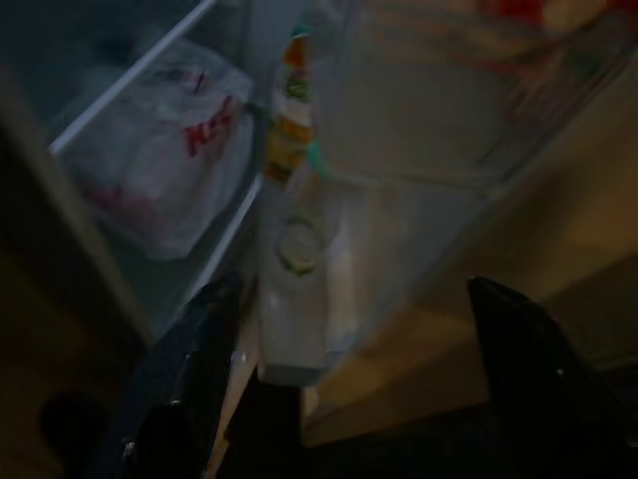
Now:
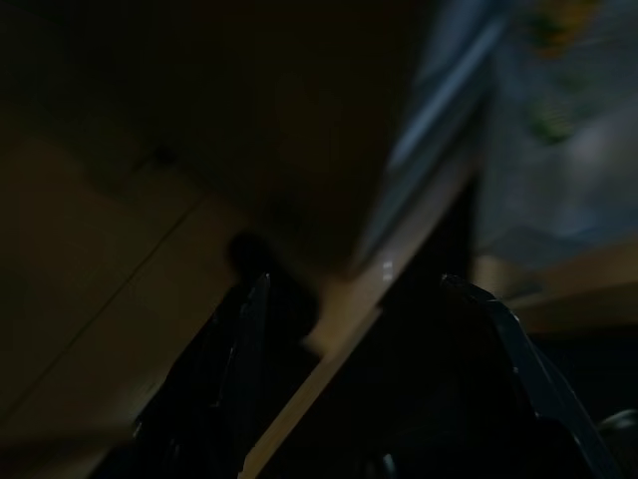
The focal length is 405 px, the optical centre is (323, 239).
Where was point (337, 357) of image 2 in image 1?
out of view
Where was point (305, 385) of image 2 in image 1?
out of view
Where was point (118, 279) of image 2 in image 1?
out of view
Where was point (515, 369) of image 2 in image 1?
on the gripper
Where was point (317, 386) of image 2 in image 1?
out of view
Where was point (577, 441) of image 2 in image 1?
on the gripper
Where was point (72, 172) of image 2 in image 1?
out of view
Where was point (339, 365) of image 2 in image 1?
out of view
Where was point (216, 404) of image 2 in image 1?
on the gripper
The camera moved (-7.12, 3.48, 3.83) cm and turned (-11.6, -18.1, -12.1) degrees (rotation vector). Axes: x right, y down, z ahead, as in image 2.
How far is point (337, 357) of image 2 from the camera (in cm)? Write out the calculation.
Same point in image 1: out of view, so can't triangulate
Depth ≈ 65.0 cm
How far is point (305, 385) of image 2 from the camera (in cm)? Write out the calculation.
Same point in image 1: out of view, so can't triangulate
Depth ≈ 63.8 cm
